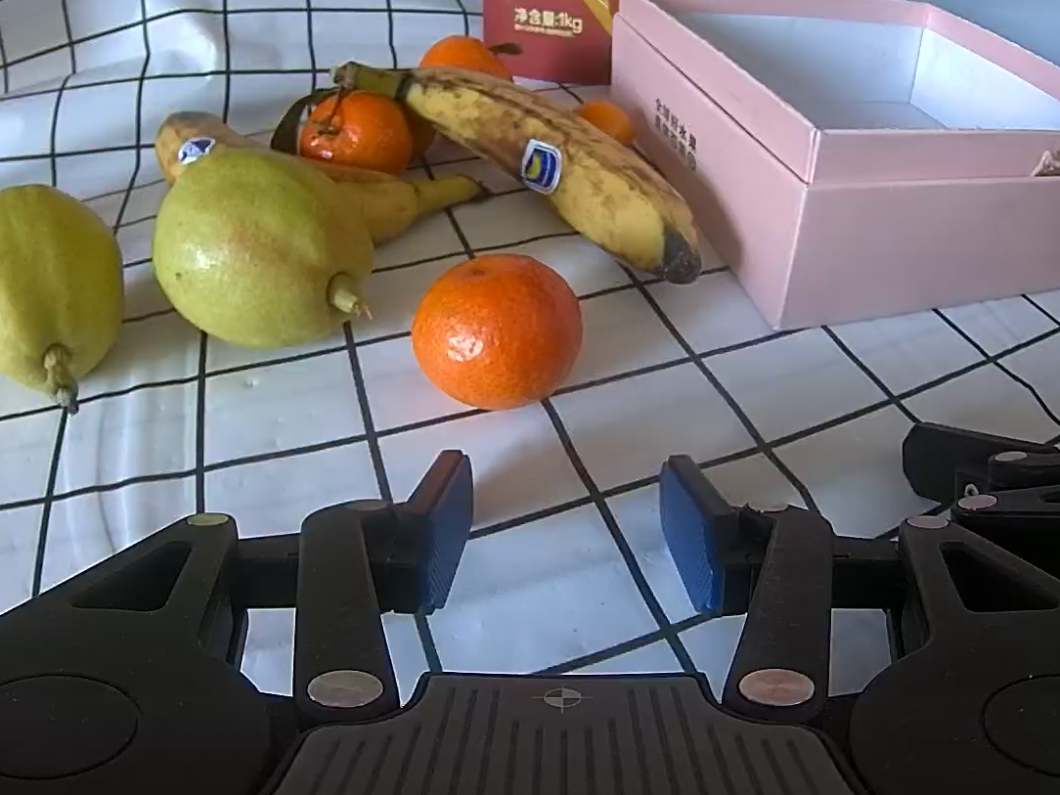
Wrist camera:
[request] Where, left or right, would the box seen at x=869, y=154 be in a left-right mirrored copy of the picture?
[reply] Left.
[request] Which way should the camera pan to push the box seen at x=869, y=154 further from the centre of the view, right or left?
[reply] Left.
